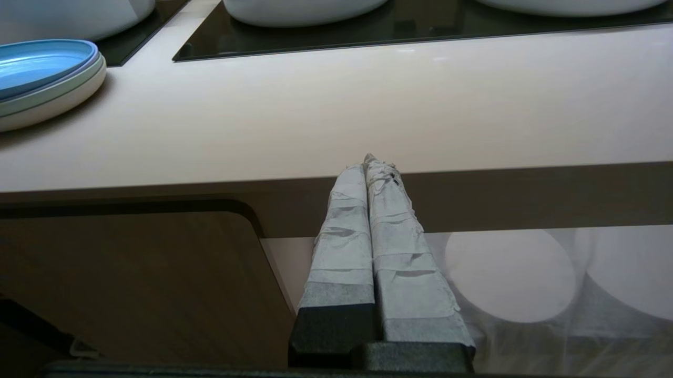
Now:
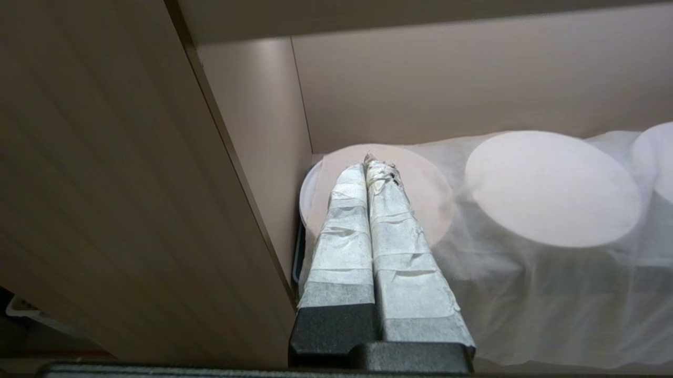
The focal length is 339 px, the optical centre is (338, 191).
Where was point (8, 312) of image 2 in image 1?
[72, 352]
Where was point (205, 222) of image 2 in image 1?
[258, 320]
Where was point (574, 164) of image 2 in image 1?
[529, 249]
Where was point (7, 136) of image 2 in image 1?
[144, 283]
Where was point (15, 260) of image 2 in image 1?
[115, 336]
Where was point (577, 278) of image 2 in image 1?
[525, 344]
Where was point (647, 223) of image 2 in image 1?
[580, 301]
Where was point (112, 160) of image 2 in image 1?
[206, 294]
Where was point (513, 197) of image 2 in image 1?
[480, 277]
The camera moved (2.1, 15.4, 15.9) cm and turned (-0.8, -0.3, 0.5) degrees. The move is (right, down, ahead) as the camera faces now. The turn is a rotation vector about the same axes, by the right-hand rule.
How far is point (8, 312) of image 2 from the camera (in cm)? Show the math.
Match in image 1: (72, 352)
Lens distortion: small
With the camera's turn undone = (72, 352) rotated by (0.8, 0.3, -0.5) degrees = (78, 348)
Parallax in x = 78 - 8 = 70 px
Pixels from centre = 78 - 338 = -260 px
Depth = (focal length * move right - pixels from centre * move ahead) / parallax = (339 * 2.1 - (-260) * 15.9) / 70 = (711.9 - (-4134)) / 70 = 4845.9 / 70 = 69.2 cm
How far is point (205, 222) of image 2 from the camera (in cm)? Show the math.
Match in image 1: (258, 320)
Lens distortion: small
With the camera's turn undone = (258, 320) rotated by (0.8, 0.3, -0.5) degrees = (261, 315)
Parallax in y = 315 - 222 = 93 px
Pixels from centre = 315 - 191 = 124 px
Depth = (focal length * move down - pixels from centre * move ahead) / parallax = (339 * 15.4 - 124 * 15.9) / 93 = (5220.6 - 1971.6) / 93 = 3249 / 93 = 34.9 cm
